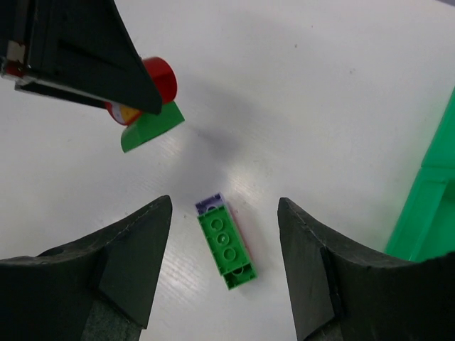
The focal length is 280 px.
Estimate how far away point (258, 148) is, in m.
0.344
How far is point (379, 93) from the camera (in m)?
0.338
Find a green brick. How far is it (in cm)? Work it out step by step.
Location: (226, 245)
Edges: (212, 210), (242, 283)
Span in the image = √((242 - 212)² + (283 - 210)²) = 79 px
Actual span ≈ 7.9 cm
Distance = focal length · actual span / span in the image = 280 · 7.9 / 79 = 28.0 cm
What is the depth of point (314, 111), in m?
0.345
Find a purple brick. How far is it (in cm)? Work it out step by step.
Location: (214, 202)
Edges: (197, 209), (223, 198)
Span in the image = √((223 - 197)² + (209 - 198)²) = 28 px
Actual span ≈ 3.0 cm
Distance = focal length · actual span / span in the image = 280 · 3.0 / 28 = 30.0 cm
